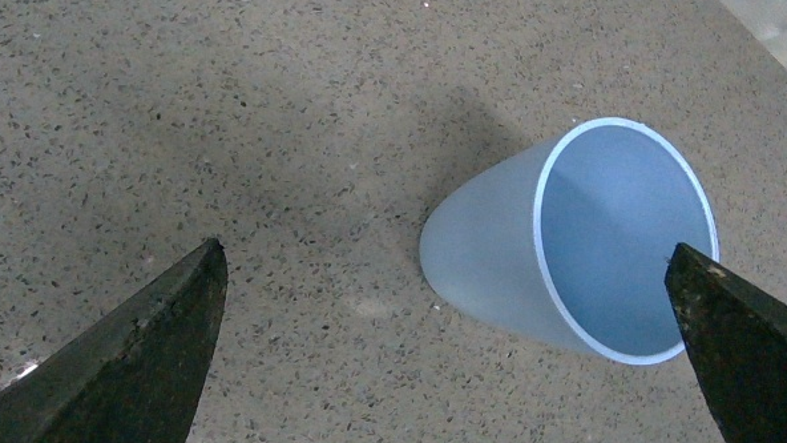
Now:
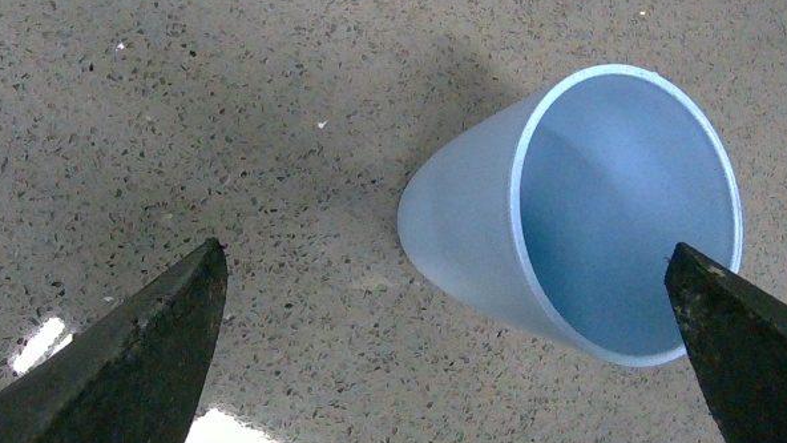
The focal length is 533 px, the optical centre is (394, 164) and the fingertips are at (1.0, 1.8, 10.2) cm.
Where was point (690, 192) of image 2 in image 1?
[675, 224]
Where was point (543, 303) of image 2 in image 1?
[561, 314]
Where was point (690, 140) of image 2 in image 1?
[674, 180]
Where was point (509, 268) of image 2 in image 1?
[532, 283]
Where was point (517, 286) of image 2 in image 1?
[540, 300]
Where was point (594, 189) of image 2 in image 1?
[594, 221]
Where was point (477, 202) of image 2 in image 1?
[502, 230]
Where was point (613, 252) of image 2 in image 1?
[613, 274]
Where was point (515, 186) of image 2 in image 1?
[537, 216]
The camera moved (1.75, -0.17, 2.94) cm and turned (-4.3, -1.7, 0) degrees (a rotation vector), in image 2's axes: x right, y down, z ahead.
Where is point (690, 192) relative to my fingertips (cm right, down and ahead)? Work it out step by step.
Match in image 1: (675, 224)
Lens distortion: small, but the point shifts too little to triangulate reliably
Estimated depth: about 15.9 cm
Right of the camera = (x - centre x) * depth / focal length = (690 - 394) * 15.9 / 533 = 8.8 cm
Down from the camera = (y - centre y) * depth / focal length = (192 - 164) * 15.9 / 533 = 0.8 cm
Offset = (right, down, depth) - fingertips = (8.8, 0.8, 15.9) - (1.0, 1.8, 10.2) = (7.8, -1.0, 5.7) cm
Would closing now pinch that exact spot? no
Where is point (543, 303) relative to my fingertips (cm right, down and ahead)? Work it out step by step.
Match in image 1: (561, 314)
Lens distortion: small
Corrected for the turn = (561, 314) rotated by (4.3, 1.7, 0) degrees = (575, 273)
Disparity in x = 575 - 543 = 32 px
Pixels from centre = 575 - 394 = 181 px
Depth = (focal length * move right - pixels from centre * move ahead) / disparity = (533 * 1.75 - 181 * 2.94) / 32 = (932.75 - 532.14) / 32 = 400.61 / 32 = 12.5 cm
Right of the camera = (x - centre x) * depth / focal length = (543 - 394) * 12.5 / 533 = 3.5 cm
Down from the camera = (y - centre y) * depth / focal length = (303 - 164) * 12.5 / 533 = 3.3 cm
Offset = (right, down, depth) - fingertips = (3.5, 3.3, 12.5) - (1.0, 1.8, 10.2) = (2.5, 1.5, 2.3) cm
Would closing now pinch that exact spot? no
